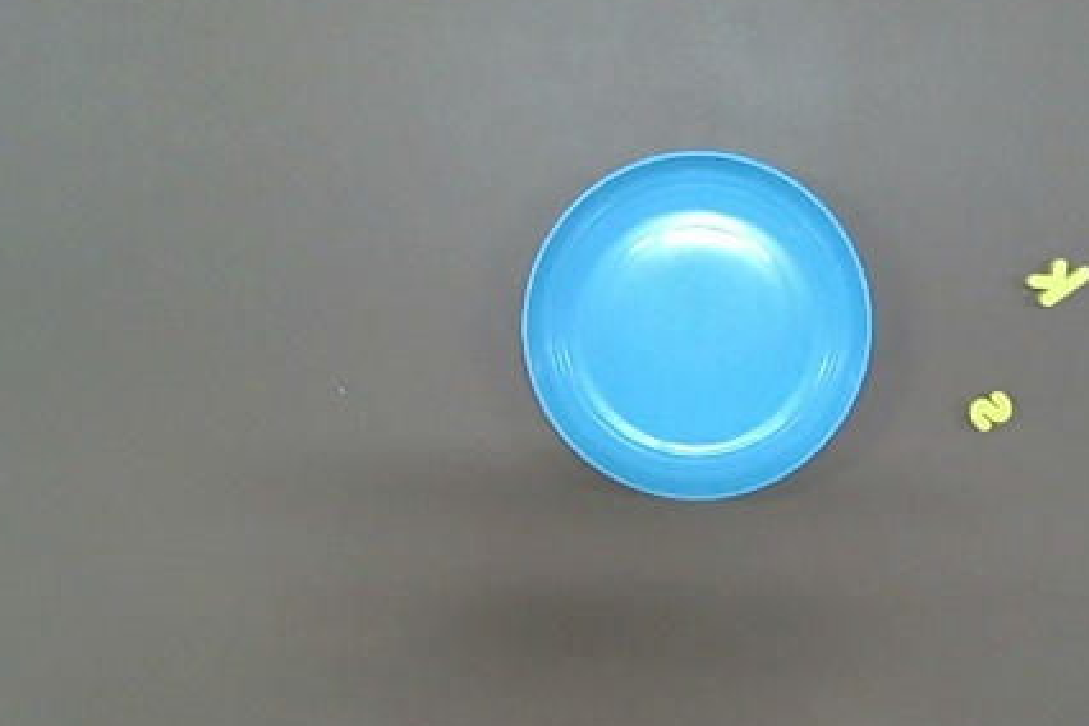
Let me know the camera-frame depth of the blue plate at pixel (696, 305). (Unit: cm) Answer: 57.6
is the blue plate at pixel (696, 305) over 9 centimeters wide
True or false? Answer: true
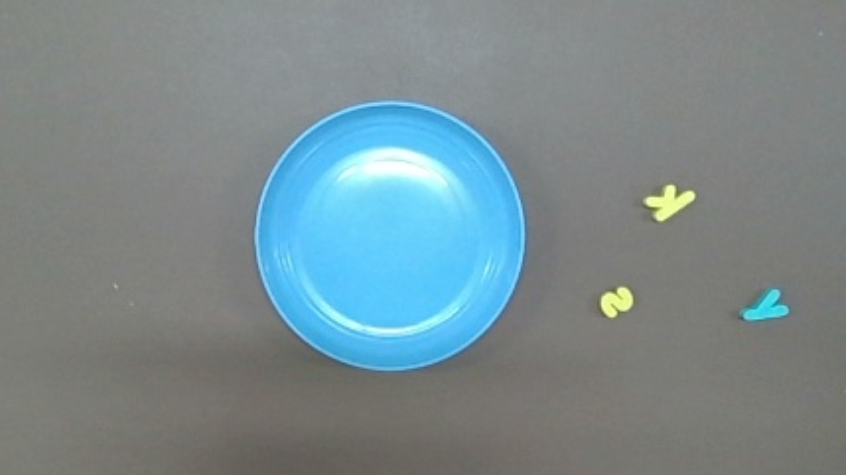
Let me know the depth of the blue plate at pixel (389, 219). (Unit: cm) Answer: 57.5
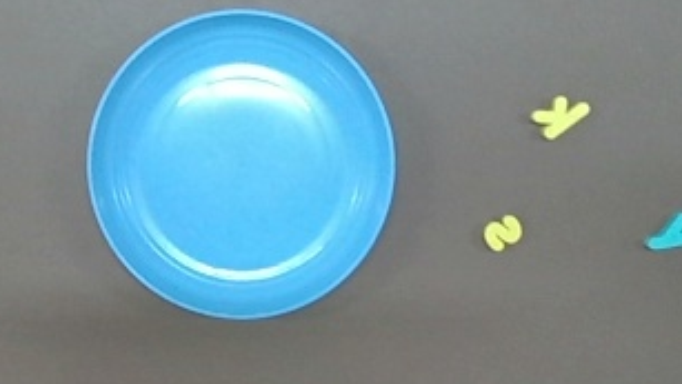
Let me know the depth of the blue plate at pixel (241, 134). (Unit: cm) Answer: 56.6
